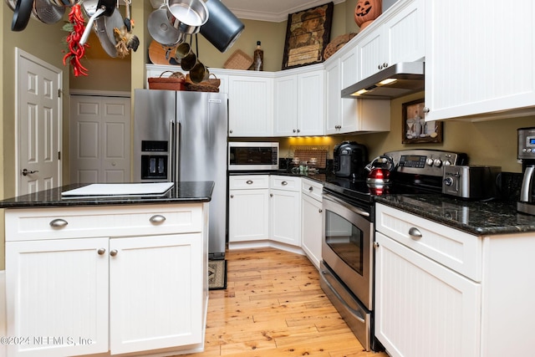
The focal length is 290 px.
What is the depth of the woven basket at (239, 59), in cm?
386.3
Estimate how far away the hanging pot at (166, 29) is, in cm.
183.1
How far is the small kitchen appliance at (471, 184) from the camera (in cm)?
152.3
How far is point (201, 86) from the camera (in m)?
3.098
